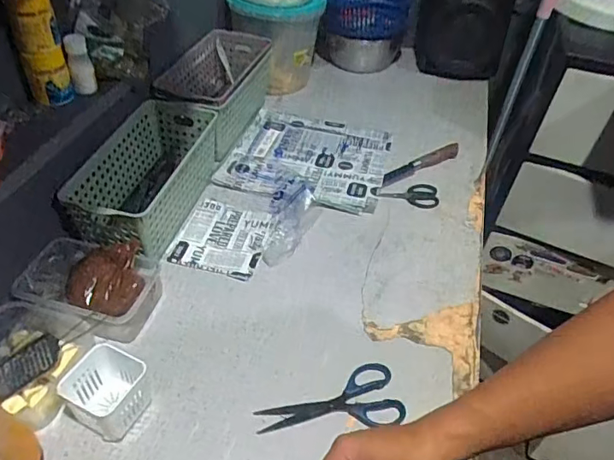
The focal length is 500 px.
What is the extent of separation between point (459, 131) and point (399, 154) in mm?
255

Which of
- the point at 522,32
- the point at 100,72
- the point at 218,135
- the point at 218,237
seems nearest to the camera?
the point at 100,72

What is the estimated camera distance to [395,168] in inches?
38.31

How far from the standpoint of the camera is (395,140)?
102.5 centimetres

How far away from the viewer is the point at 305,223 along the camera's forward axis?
0.82 metres

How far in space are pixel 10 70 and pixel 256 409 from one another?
1.597 ft

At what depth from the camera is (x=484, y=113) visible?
1.21 metres

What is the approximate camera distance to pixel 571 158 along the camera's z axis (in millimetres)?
1060

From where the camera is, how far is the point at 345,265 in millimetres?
766

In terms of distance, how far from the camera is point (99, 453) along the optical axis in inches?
21.86

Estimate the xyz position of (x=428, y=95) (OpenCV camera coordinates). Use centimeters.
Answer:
(29.0, -32.0, 119.7)

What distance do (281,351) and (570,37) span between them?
909mm

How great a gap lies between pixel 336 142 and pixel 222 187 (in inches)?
10.14

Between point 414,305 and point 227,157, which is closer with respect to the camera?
point 414,305

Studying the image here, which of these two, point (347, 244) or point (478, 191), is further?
point (478, 191)

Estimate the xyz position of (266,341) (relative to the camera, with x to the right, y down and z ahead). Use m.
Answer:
(-0.054, 0.149, 0.669)

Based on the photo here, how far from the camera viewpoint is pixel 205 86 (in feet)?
3.56

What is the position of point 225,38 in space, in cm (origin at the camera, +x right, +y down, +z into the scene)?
(-17.3, -40.6, 106.8)

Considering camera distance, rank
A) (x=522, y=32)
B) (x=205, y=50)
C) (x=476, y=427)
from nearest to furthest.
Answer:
(x=476, y=427)
(x=205, y=50)
(x=522, y=32)

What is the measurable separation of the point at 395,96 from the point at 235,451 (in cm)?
94.1

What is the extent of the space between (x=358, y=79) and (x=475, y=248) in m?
0.62

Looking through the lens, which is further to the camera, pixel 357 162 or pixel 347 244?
pixel 357 162

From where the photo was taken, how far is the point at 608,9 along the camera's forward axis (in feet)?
3.26
